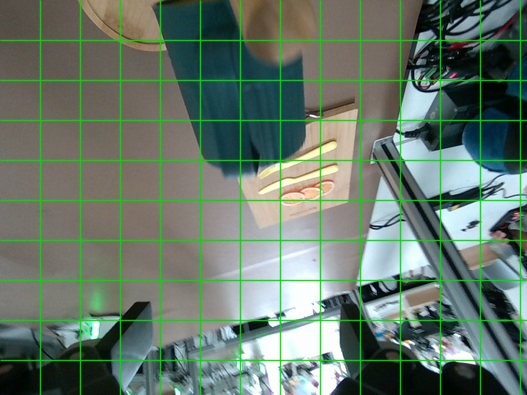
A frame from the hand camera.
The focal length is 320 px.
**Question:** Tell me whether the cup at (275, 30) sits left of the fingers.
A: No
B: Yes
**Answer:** A

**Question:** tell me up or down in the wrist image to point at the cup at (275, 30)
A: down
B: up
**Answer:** B

